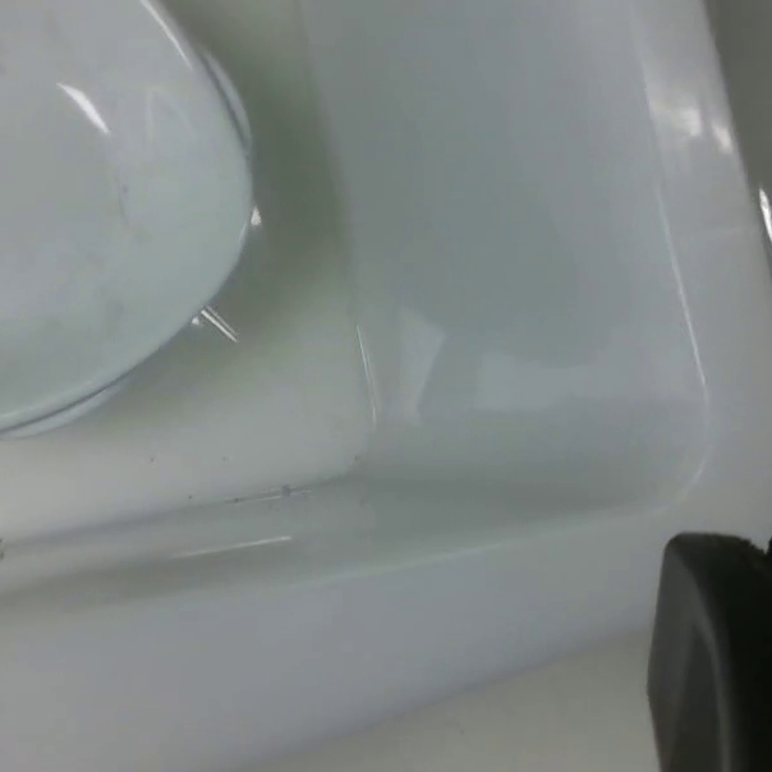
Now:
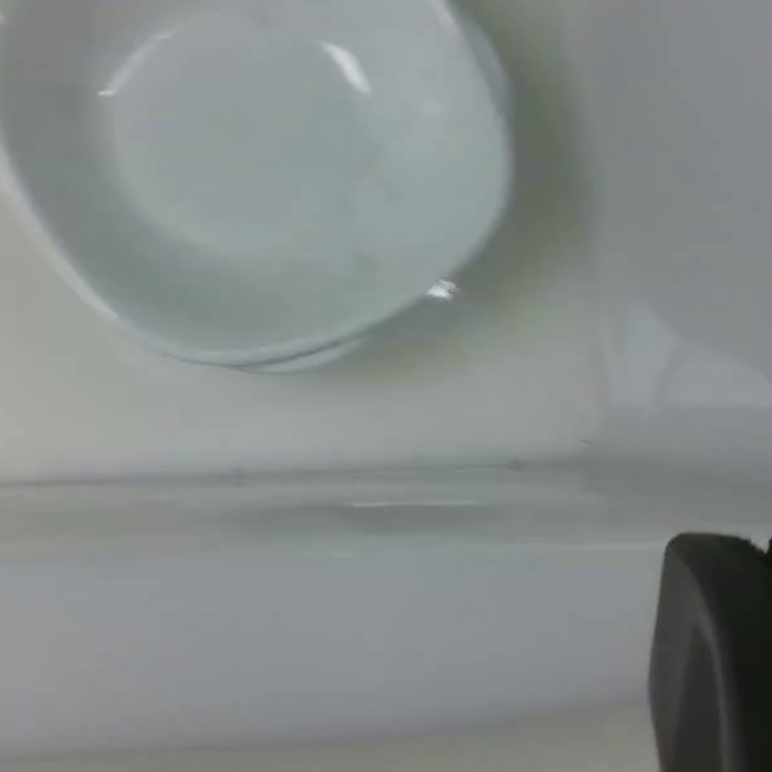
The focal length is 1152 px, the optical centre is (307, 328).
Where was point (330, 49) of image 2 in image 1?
[67, 91]
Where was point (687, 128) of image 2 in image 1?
[409, 143]
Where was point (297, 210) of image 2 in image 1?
[45, 262]
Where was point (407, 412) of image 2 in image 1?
[186, 446]
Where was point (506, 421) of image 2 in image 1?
[285, 441]
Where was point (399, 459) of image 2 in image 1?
[183, 493]
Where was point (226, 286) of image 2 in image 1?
out of view
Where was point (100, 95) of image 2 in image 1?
out of view
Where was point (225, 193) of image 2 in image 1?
out of view
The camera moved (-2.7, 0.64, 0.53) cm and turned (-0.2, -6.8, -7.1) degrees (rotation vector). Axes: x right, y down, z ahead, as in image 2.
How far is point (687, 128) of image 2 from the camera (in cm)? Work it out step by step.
Same point in image 1: (409, 143)
Lens distortion: small
Without the rotation = (409, 143) rotated by (0.2, 6.8, 7.1) degrees = (572, 158)
Shift in x = 572 − 687 = -115 px
Pixels from centre = 572 − 307 = 265 px
Depth = (focal length × move right − pixels from centre × move ahead) / shift = (1152 × (-2.7) − 265 × 0.53) / (-115) = (-3110.4 − 140.45) / (-115) = -3250.85 / (-115) = 28.3 cm
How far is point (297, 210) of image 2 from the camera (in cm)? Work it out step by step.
Same point in image 1: (45, 262)
Lens distortion: small
Without the rotation = (45, 262) rotated by (0.2, 6.8, 7.1) degrees = (195, 236)
Shift in x = 195 − 297 = -102 px
Pixels from centre = 195 − 307 = -112 px
Depth = (focal length × move right − pixels from centre × move ahead) / shift = (1152 × (-2.7) − (-112) × 0.53) / (-102) = (-3110.4 − (-59.36)) / (-102) = -3051.04 / (-102) = 29.9 cm
